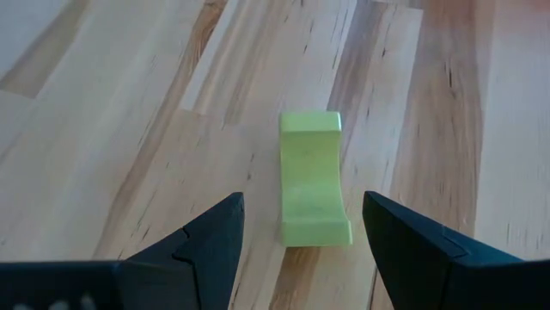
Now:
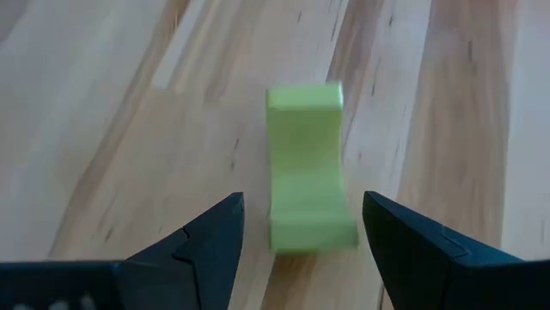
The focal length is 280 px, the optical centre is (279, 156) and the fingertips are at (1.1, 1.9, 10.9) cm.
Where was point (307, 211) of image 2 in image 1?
[311, 215]
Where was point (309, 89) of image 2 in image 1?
[314, 117]
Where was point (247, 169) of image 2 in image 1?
[261, 179]
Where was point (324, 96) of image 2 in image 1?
[326, 121]
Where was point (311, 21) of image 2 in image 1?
[315, 54]
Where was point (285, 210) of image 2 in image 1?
[293, 214]
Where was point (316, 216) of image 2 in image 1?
[319, 219]
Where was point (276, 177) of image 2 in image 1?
[285, 187]
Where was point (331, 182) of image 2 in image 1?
[330, 192]
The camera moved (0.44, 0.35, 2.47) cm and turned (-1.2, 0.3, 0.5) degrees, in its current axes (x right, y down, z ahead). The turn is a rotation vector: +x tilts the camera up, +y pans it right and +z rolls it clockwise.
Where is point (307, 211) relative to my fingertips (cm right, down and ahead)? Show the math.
In image 1: (311, 215)
Lens distortion: small
Without the rotation = (311, 215) rotated by (1.2, -0.3, -0.5) degrees = (310, 209)
Disparity in x = 310 - 307 = 3 px, too small to triangulate
Depth by eye ≈ 10.0 cm
Right of the camera = (x - centre x) · depth / focal length = (307 - 279) · 10.0 / 280 = 1.0 cm
Down from the camera = (y - centre y) · depth / focal length = (211 - 156) · 10.0 / 280 = 2.0 cm
Offset = (right, down, depth) - fingertips = (1.0, 2.0, 10.0) - (1.1, 1.9, 10.9) = (-0.1, 0.1, -0.9) cm
Between the fingers? yes
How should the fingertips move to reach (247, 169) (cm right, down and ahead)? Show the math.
In image 1: (261, 179)
Lens distortion: small
Without the rotation = (261, 179) rotated by (1.2, -0.3, -0.5) degrees = (260, 173)
Disparity in x = 260 - 247 = 13 px
Pixels from centre = 260 - 279 = -19 px
Depth = (focal length · move right - pixels from centre · move ahead) / disparity = (280 · 0.44 - (-19) · 2.47) / 13 = (123.2 - (-46.93)) / 13 = 170.13 / 13 = 13.1 cm
Right of the camera = (x - centre x) · depth / focal length = (247 - 279) · 13.1 / 280 = -1.5 cm
Down from the camera = (y - centre y) · depth / focal length = (169 - 156) · 13.1 / 280 = 0.6 cm
Offset = (right, down, depth) - fingertips = (-1.5, 0.6, 13.1) - (1.1, 1.9, 10.9) = (-2.6, -1.3, 2.2) cm
Between the fingers? no
